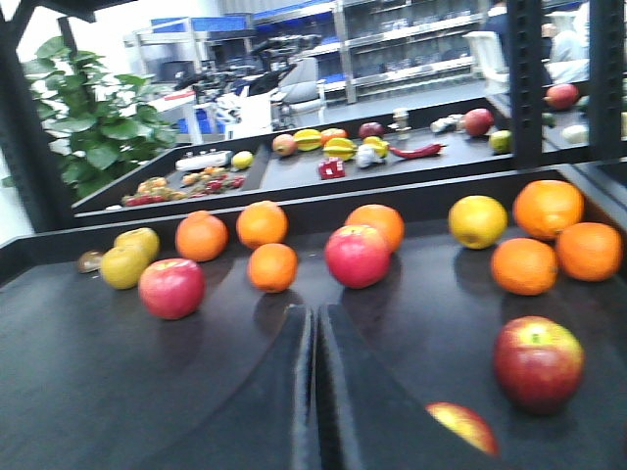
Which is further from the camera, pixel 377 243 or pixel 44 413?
pixel 377 243

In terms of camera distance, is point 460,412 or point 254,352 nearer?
point 460,412

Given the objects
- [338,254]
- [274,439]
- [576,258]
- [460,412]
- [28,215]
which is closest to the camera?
[274,439]

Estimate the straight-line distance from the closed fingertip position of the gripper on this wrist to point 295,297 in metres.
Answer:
0.63

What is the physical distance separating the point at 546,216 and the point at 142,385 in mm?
604

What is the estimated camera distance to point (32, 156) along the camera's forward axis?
1.08 metres

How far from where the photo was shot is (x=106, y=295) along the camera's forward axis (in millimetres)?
878

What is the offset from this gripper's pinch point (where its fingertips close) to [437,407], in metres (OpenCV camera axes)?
(0.095, 0.112, 0.251)

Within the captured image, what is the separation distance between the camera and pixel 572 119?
1362 millimetres

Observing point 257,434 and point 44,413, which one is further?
point 44,413

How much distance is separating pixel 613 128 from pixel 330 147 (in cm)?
77.3

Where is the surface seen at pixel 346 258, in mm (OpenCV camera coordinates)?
(48, 55, 690)

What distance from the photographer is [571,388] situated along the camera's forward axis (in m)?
0.41

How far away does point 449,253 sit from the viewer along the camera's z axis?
2.567 feet

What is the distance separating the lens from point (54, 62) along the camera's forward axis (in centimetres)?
241.1

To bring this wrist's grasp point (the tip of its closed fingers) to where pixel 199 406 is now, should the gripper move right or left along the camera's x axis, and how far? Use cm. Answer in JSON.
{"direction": "left", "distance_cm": 12.6}

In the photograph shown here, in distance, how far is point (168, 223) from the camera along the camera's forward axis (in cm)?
101.7

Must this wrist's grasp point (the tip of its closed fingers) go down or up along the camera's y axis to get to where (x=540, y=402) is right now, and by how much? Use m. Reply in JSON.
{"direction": "down", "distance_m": 0.126}

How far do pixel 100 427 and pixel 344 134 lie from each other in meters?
1.21

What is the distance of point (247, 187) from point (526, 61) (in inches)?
28.18

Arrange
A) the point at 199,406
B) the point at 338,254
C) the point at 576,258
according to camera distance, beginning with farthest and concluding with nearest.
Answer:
the point at 338,254
the point at 576,258
the point at 199,406

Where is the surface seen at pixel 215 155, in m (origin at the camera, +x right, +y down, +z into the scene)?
(-0.330, -0.223, 1.642)

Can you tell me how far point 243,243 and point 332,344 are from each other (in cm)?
92.1

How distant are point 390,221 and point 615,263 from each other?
312mm

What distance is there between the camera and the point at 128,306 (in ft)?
2.67

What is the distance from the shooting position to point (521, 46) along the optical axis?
2.677ft

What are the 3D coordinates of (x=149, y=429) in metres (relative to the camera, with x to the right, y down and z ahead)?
(-0.175, 0.224, 0.524)
